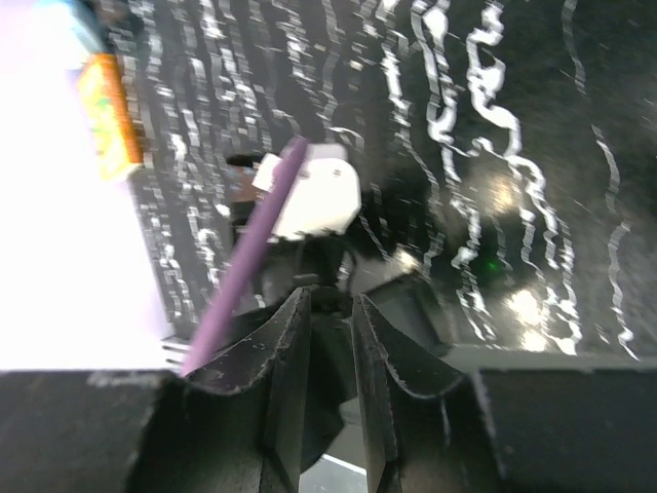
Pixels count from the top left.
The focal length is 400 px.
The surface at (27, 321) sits 69.9cm from the camera.
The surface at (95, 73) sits 71.0cm from the camera.
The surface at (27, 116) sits 72.4cm from the camera.
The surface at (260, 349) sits 9.3cm from the camera.
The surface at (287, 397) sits 10.3cm from the camera.
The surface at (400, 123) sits 33.4cm from the camera.
